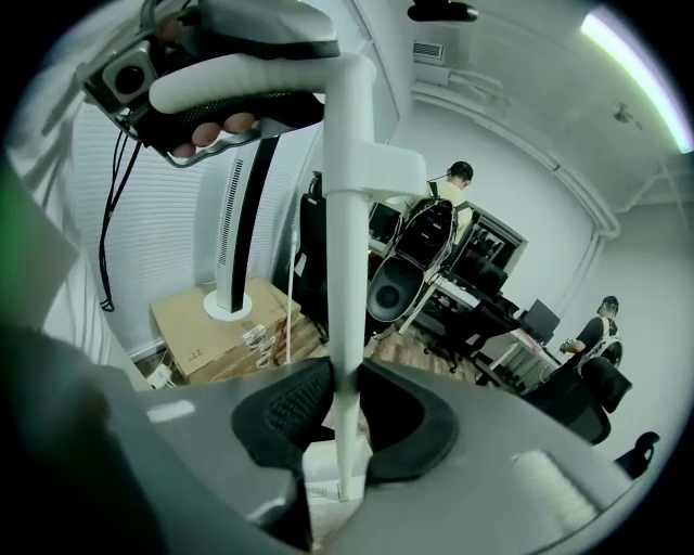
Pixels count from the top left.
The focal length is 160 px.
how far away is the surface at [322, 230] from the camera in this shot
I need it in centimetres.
93.9 cm
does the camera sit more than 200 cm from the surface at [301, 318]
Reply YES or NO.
NO
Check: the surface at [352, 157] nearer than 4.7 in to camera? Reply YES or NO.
YES
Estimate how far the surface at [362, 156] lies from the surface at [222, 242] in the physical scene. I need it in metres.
0.738 m
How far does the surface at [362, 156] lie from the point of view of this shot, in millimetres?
72 mm
